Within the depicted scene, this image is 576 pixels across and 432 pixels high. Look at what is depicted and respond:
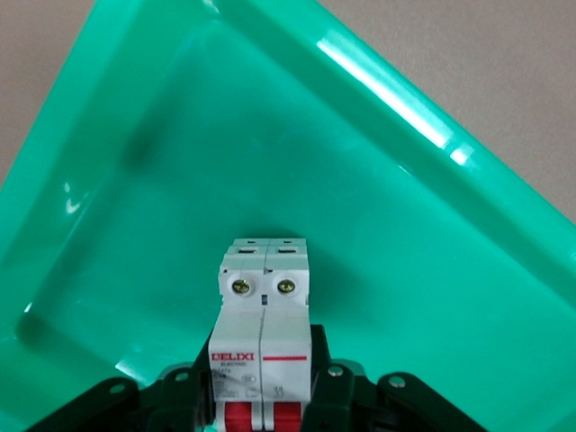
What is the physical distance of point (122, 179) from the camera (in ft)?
0.57

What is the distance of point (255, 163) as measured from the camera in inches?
6.53

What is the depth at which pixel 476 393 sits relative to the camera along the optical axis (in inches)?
7.70

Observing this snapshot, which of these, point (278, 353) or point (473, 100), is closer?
point (278, 353)

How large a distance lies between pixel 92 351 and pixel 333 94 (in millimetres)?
198

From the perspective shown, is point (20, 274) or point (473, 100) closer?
point (473, 100)

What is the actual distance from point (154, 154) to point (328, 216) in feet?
0.29

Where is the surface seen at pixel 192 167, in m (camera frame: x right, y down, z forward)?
(-0.048, -0.024, 0.169)

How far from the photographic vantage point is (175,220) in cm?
17.7

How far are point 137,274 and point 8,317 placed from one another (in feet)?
0.26

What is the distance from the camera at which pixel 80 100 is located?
0.461 ft

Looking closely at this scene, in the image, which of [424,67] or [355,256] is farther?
[355,256]

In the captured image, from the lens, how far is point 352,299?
0.18 m

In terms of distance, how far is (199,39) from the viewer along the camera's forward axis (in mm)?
151

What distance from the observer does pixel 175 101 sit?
0.16 m

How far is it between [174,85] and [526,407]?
0.25m

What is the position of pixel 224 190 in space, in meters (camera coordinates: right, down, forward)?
(-0.032, -0.013, 0.171)

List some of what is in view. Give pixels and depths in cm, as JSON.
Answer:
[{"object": "circuit breaker", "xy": [263, 337], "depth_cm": 11.9}]
